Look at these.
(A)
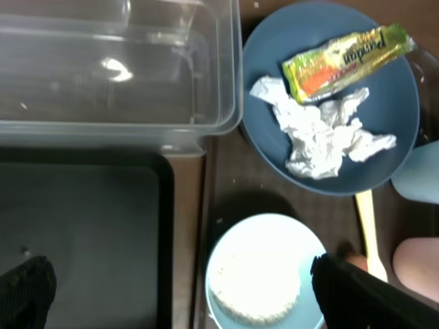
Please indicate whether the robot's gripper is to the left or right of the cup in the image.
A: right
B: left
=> B
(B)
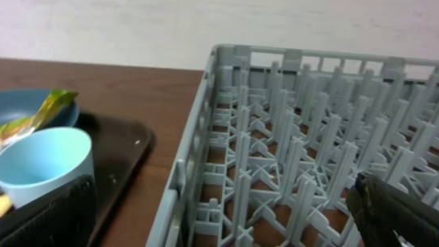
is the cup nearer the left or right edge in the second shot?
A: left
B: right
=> A
